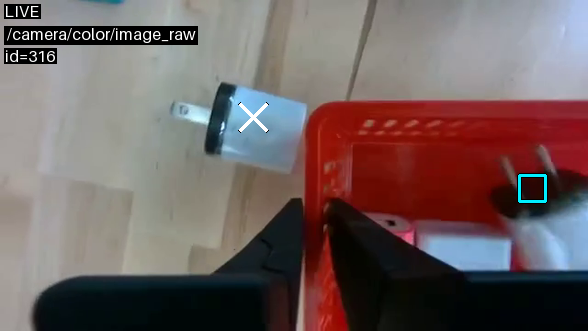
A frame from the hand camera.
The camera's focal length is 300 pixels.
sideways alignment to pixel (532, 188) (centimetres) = right 9.4
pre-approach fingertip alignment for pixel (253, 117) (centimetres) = left 2.5, up 3.2
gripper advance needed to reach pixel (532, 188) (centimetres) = 2.1
